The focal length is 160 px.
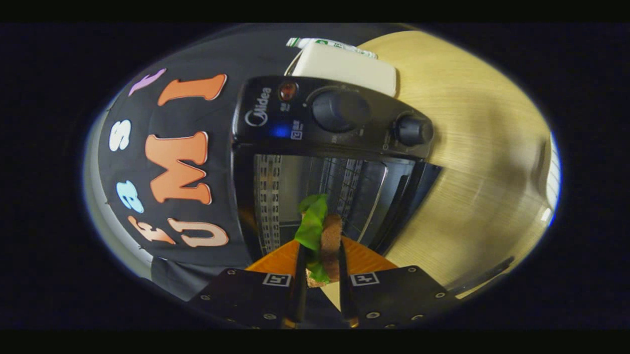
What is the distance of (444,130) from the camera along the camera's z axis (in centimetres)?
12.3

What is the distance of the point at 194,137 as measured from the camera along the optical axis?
451 mm

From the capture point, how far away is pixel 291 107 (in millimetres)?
100

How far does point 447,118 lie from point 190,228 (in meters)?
0.933

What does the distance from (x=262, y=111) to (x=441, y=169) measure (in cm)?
17.1

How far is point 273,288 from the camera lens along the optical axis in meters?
0.060

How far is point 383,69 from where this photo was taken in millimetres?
167

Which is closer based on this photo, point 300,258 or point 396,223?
point 300,258

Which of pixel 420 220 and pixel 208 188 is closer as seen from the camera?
pixel 420 220

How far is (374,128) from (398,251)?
0.180 meters

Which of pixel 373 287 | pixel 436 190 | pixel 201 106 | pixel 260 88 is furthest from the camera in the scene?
pixel 201 106

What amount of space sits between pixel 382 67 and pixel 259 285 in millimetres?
291

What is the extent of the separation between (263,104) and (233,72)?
0.536 m

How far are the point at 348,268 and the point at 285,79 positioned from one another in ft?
0.485

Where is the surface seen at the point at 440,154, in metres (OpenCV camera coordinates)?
(0.129, -0.028, 0.131)

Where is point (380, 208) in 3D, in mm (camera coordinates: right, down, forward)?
(75, 41, 175)

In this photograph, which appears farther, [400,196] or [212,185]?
[212,185]

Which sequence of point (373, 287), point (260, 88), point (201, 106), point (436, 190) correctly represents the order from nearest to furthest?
point (373, 287) → point (260, 88) → point (436, 190) → point (201, 106)

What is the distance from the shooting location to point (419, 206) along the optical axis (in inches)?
6.15

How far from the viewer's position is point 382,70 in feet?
0.549

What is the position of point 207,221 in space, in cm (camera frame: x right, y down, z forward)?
(-48.5, 22.2, 59.3)

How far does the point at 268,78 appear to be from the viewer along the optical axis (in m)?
0.088

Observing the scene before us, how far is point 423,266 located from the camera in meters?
0.130
